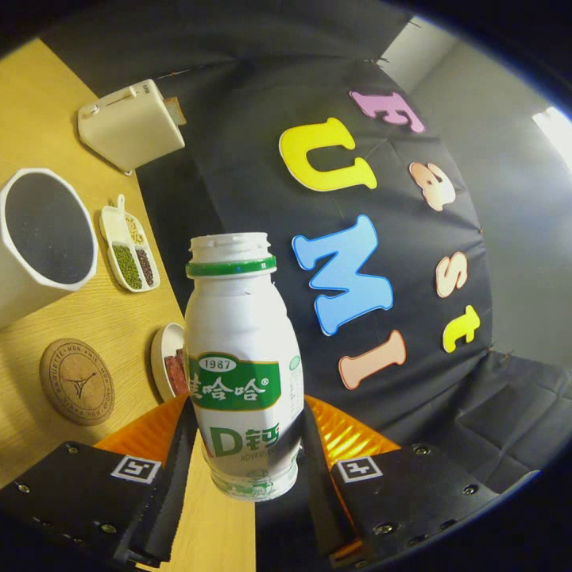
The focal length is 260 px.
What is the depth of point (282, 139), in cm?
74.5
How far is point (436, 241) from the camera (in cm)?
82.2
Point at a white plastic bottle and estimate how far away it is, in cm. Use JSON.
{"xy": [242, 357], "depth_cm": 9.5}
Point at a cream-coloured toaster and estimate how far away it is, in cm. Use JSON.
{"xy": [132, 125], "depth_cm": 34.0}
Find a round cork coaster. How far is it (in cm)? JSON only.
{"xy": [78, 381], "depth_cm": 18.6}
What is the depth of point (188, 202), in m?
0.749
